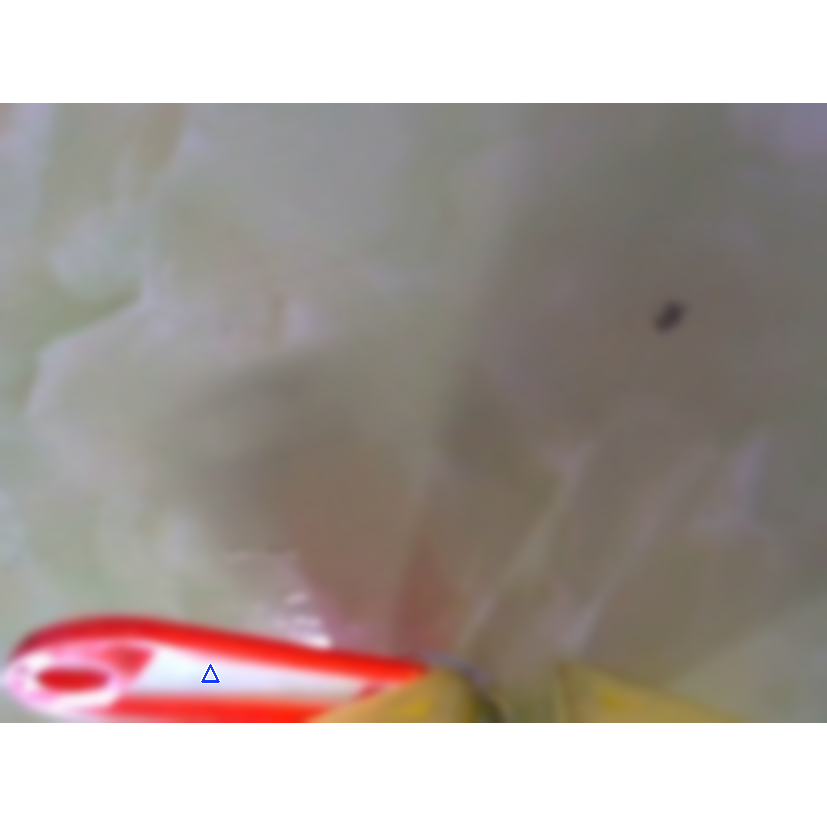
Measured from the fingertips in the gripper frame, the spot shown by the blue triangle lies 4 cm left, 0 cm up and 0 cm forward.
